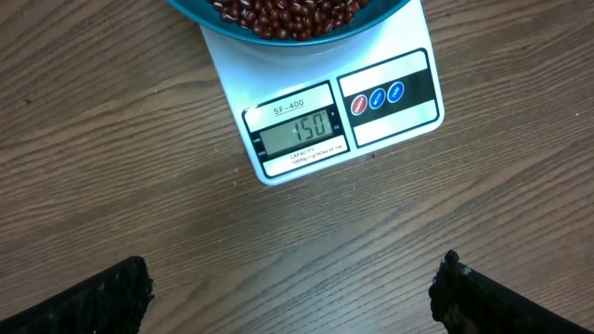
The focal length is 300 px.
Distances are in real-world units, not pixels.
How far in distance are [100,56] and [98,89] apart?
0.083 ft

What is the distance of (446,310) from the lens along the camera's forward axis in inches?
3.65

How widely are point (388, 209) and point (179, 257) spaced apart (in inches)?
7.22

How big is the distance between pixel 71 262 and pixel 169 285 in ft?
0.28

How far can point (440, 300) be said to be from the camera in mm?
96

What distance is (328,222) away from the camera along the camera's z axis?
0.844 feet

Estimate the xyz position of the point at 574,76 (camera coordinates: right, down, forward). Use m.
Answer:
(0.227, -0.075, 0.246)

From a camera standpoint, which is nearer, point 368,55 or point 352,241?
point 368,55

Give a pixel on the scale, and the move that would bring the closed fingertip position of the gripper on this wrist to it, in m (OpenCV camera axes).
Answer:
(390, 121), offset (0.071, -0.069, 0.134)

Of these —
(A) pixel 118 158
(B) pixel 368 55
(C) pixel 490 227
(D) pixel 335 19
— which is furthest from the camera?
(C) pixel 490 227

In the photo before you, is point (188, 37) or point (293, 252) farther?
point (293, 252)

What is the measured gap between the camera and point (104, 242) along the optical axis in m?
0.25

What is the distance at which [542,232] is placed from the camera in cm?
26.6

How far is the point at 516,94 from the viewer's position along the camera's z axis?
24.6 cm

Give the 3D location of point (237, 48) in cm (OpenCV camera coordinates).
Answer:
(-4.3, -8.4, 21.1)

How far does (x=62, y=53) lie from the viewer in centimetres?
22.8

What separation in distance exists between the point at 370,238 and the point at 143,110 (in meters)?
0.21

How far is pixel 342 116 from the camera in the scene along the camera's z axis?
0.23 meters
